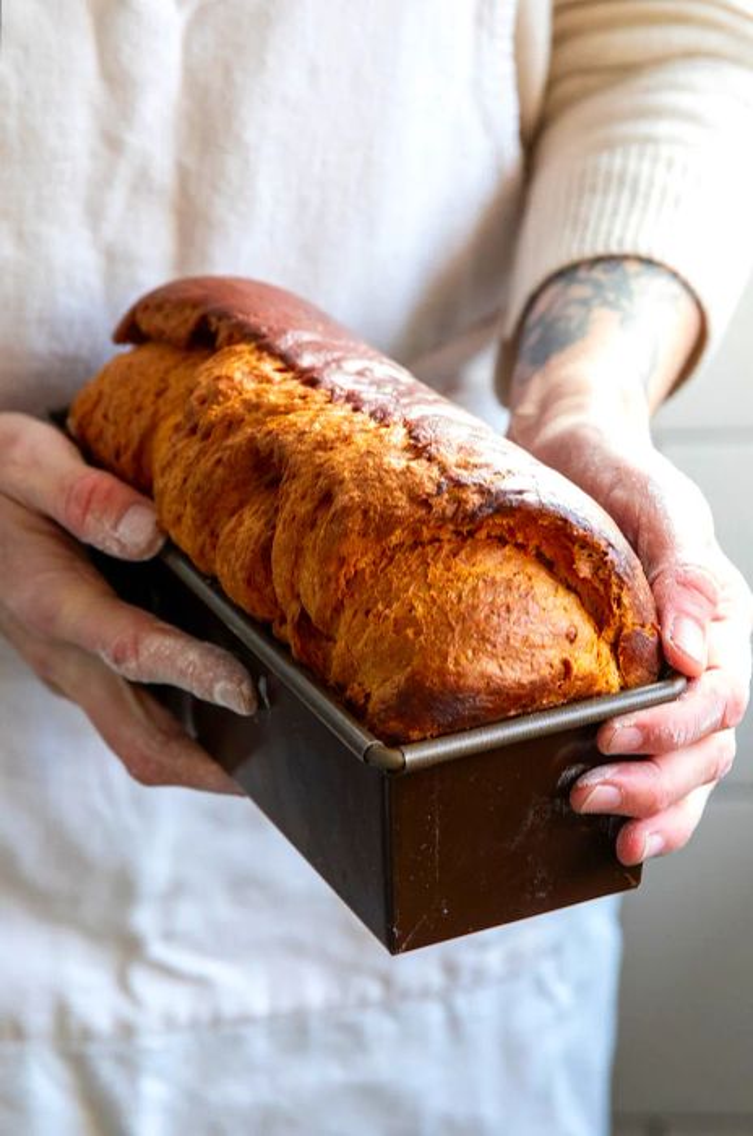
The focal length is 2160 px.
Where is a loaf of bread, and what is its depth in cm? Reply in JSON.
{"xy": [367, 512], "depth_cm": 76.2}
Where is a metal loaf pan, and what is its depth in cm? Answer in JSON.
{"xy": [404, 796], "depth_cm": 71.5}
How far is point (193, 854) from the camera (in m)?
1.110
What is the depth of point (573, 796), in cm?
74.5
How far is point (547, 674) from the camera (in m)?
0.740
